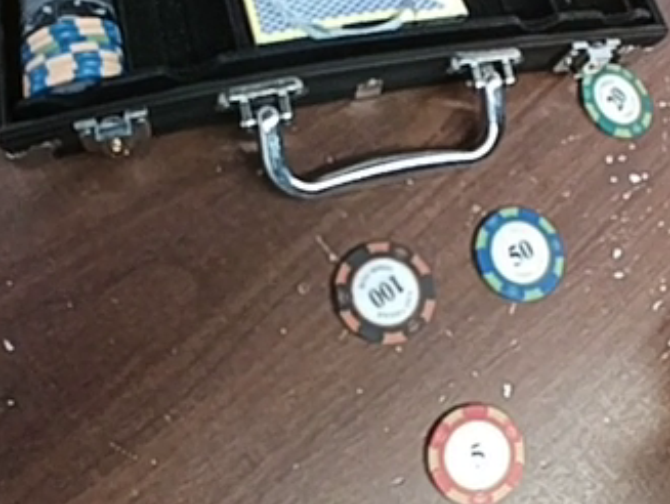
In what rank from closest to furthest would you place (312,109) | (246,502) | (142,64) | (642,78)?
(246,502), (142,64), (312,109), (642,78)

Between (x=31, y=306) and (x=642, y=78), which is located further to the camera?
(x=642, y=78)

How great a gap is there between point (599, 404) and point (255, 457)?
144 mm

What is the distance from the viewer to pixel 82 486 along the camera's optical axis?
232 millimetres

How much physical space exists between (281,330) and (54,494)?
107 mm

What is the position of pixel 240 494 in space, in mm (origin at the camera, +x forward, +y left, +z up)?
(241, 35, -89)

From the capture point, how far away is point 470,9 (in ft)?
0.993

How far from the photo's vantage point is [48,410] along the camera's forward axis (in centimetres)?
23.7

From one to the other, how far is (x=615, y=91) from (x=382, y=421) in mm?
194

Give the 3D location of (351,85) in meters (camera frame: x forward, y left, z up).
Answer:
(0.272, -0.006, 0.067)

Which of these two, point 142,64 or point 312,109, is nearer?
point 142,64

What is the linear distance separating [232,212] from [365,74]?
7.5 cm

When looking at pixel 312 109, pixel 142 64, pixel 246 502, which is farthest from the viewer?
pixel 312 109

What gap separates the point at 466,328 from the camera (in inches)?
10.67

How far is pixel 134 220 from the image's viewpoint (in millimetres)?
261

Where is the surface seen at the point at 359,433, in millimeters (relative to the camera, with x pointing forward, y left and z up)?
(254, -9, -68)

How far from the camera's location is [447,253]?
0.913 feet

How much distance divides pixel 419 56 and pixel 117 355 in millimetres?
162

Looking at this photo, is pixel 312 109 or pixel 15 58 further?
pixel 312 109

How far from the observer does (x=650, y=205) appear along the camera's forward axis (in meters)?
0.301

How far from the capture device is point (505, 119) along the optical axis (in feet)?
0.920

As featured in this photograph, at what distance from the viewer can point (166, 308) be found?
0.254 m

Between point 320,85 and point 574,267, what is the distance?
0.132 metres
